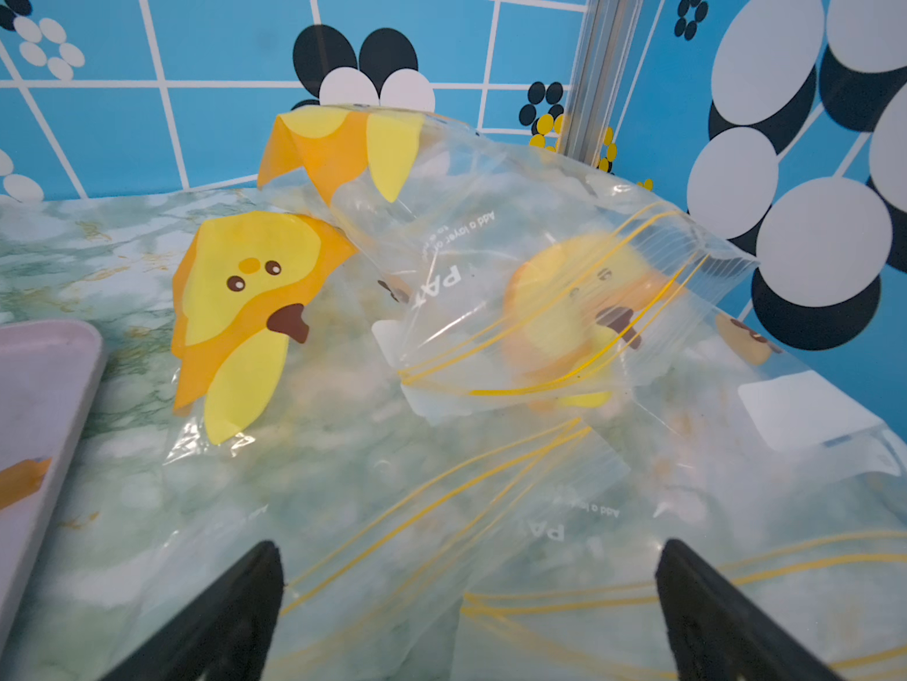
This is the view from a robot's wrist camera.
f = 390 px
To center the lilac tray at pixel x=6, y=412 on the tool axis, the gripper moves 21.5 cm left and 2.2 cm down.
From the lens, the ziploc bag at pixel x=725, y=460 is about 20.7 cm away.
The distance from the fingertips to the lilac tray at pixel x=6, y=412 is 23.2 cm.
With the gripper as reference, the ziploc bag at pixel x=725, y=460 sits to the right.
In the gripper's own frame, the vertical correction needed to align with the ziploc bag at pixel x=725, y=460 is 5.8 cm down.
